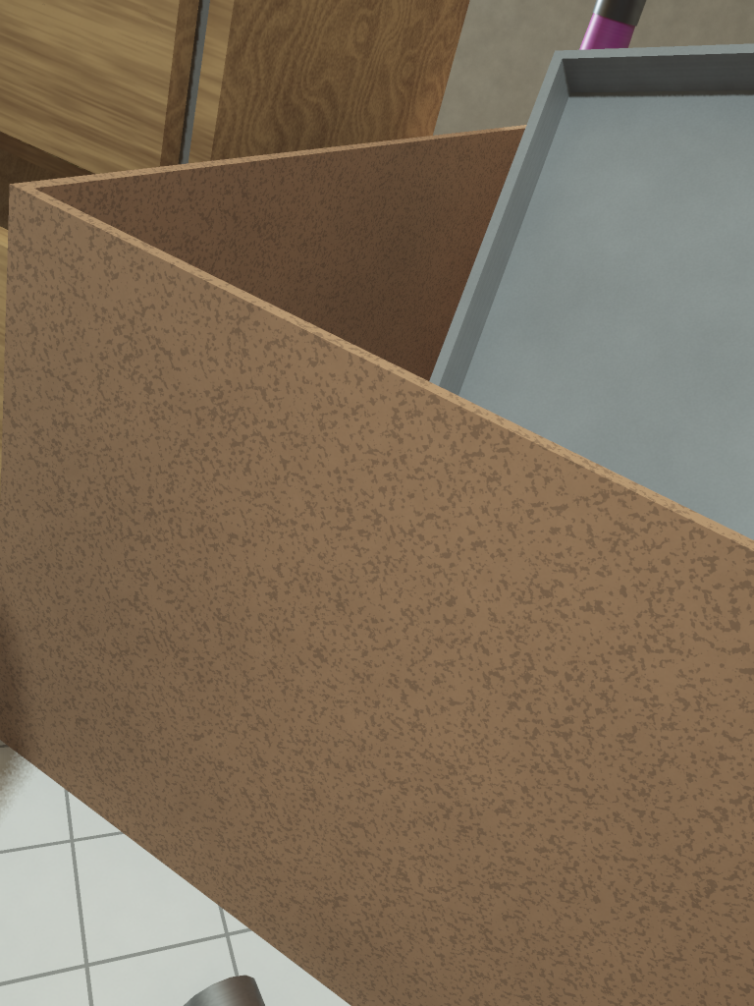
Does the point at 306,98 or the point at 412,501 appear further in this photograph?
the point at 306,98

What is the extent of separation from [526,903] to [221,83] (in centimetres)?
31.3

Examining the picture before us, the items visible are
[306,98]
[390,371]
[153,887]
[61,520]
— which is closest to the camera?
[390,371]

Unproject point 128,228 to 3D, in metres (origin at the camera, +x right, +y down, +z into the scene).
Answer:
(-0.078, -0.086, 0.280)

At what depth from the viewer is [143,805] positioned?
322 mm

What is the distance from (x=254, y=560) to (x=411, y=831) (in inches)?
3.56

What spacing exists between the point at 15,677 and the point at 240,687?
4.41 inches

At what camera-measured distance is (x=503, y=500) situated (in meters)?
0.201

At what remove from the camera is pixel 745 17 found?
3.098 m

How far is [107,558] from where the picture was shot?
0.914 feet

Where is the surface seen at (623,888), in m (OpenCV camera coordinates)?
(0.062, 0.097, 0.226)

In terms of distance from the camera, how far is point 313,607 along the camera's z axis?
24.3cm

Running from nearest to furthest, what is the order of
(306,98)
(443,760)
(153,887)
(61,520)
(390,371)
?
(390,371), (443,760), (61,520), (153,887), (306,98)

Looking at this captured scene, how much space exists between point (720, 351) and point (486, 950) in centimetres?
19.2

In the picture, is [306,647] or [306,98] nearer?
[306,647]

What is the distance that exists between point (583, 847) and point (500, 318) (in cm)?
17.4

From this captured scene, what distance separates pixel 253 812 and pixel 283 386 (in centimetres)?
14.9

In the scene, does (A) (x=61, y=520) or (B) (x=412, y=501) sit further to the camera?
(A) (x=61, y=520)

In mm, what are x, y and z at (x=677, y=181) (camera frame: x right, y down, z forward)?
(103, -110, 305)

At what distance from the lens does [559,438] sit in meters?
0.286

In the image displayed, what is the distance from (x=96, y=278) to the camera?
0.775 ft

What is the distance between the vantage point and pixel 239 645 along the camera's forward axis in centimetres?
26.4

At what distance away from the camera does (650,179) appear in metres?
0.310
